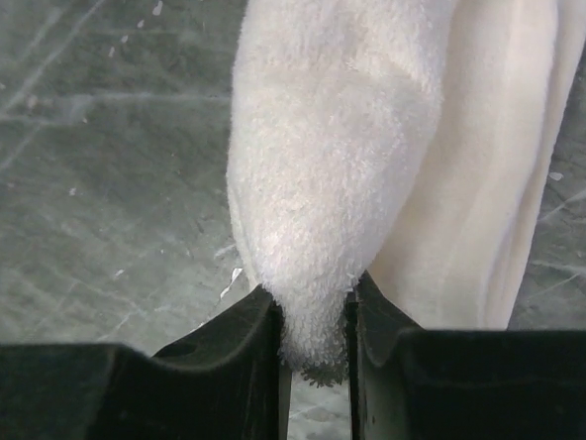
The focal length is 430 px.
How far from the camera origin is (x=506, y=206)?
155 millimetres

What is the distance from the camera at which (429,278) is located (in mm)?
164

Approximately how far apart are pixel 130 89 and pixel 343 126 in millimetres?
123

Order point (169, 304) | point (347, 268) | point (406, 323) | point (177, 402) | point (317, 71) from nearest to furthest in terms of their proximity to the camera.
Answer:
point (177, 402) < point (406, 323) < point (347, 268) < point (317, 71) < point (169, 304)

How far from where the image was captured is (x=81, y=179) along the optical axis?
224 millimetres

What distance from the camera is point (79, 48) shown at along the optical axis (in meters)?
0.216

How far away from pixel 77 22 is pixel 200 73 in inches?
2.74

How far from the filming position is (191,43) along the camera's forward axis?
7.74 inches

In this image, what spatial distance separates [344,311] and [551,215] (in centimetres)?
9.8

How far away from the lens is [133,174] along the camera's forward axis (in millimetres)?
214

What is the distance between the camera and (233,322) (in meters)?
0.091

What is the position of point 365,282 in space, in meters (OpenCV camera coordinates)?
(0.020, 0.017, 0.116)

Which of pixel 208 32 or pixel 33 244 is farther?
pixel 33 244

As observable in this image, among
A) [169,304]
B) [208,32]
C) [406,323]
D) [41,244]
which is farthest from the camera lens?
[41,244]

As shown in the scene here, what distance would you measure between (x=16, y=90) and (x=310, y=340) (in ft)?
0.679

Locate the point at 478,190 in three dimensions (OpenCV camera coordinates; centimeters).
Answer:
(7.2, -1.1, 16.0)

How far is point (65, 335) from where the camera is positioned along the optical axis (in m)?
0.238

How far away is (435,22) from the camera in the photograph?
146 mm

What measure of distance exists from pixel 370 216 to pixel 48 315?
0.643 feet

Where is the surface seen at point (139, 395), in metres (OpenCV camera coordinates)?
(-0.013, 0.015, 0.038)

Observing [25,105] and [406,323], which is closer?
[406,323]

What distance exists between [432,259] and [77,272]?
0.581 feet

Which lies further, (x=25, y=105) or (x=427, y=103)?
(x=25, y=105)
